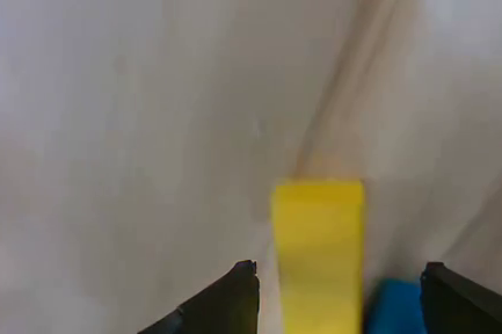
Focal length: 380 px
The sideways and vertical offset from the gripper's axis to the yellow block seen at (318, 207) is 1 cm to the left and 2 cm up.
